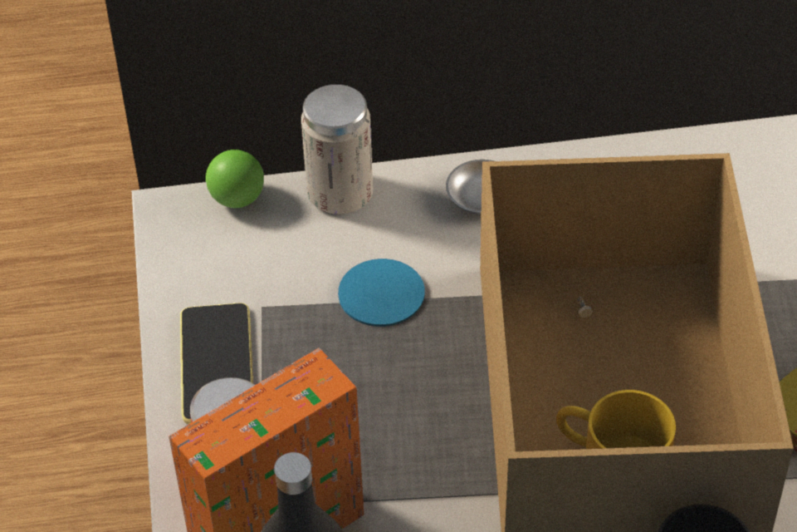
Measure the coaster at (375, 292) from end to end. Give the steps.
True size: about 9.5 cm
Endpoints: (338, 292), (424, 292)
Size in the image = 424 - 338 = 86 px
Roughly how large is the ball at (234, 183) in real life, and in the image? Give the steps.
True size: about 6.5 cm
Endpoints: (234, 150), (234, 207)
Size in the image = 207 - 150 = 57 px
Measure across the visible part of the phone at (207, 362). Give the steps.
True size: about 7.5 cm
Endpoints: (181, 364), (251, 361)
Size in the image = sqrt((251 - 181)^2 + (364 - 361)^2) = 70 px
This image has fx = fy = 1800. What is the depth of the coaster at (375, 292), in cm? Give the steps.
Distance from the camera = focal length * true size / size in the image = 1800 * 9.5 / 86 = 198.8 cm
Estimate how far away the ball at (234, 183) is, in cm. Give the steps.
Distance from the camera = focal length * true size / size in the image = 1800 * 6.5 / 57 = 205.3 cm
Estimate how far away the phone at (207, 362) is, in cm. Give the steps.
Distance from the camera = focal length * true size / size in the image = 1800 * 7.5 / 70 = 192.9 cm
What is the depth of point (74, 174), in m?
3.044
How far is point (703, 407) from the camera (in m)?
1.876
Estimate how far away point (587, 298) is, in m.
1.978
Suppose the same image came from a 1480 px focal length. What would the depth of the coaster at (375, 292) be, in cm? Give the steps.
Distance from the camera = focal length * true size / size in the image = 1480 * 9.5 / 86 = 163.5 cm
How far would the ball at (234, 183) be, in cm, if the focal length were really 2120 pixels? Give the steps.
Distance from the camera = focal length * true size / size in the image = 2120 * 6.5 / 57 = 241.8 cm
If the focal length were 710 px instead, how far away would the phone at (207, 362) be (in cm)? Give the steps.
Distance from the camera = focal length * true size / size in the image = 710 * 7.5 / 70 = 76.1 cm
